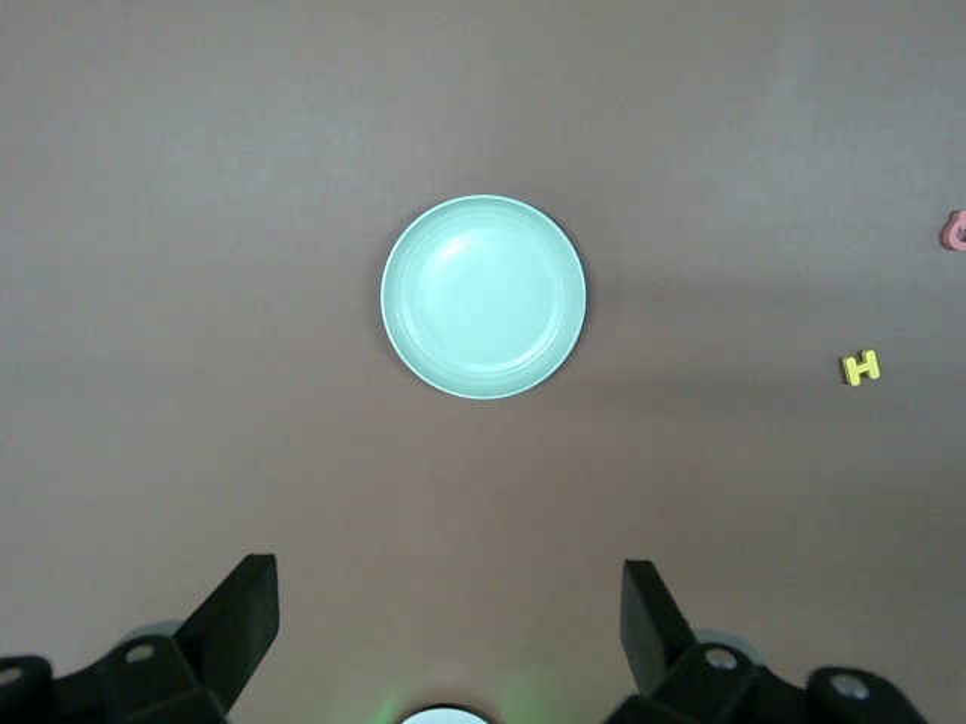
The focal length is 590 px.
sideways move to the blue plate located at (485, 290) ... 0.7 centimetres to the right
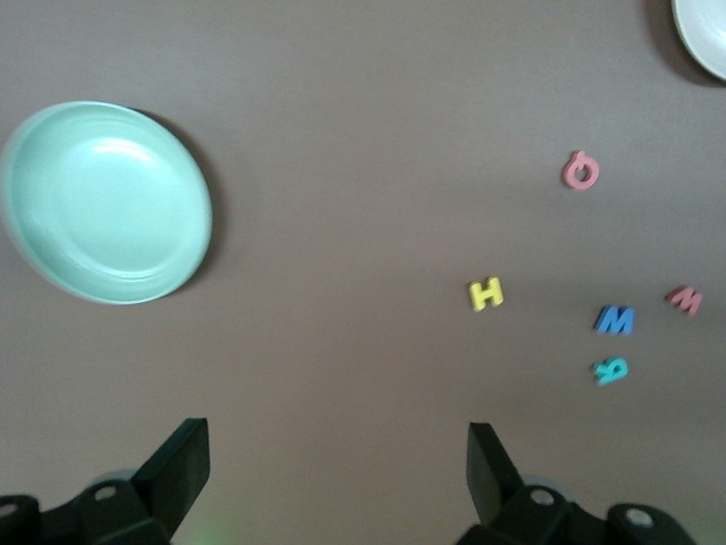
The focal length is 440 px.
sideways move to the blue plate located at (107, 209) ... 25.7 centimetres to the left
